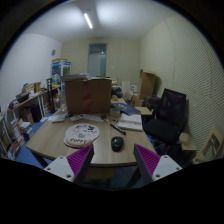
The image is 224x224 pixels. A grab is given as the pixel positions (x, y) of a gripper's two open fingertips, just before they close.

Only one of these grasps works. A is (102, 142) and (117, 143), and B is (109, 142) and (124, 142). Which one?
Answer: B

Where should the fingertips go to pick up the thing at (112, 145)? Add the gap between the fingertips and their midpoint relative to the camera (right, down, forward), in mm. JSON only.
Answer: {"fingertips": [[108, 143], [125, 145]], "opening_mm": 87, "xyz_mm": [26, 175, 446]}

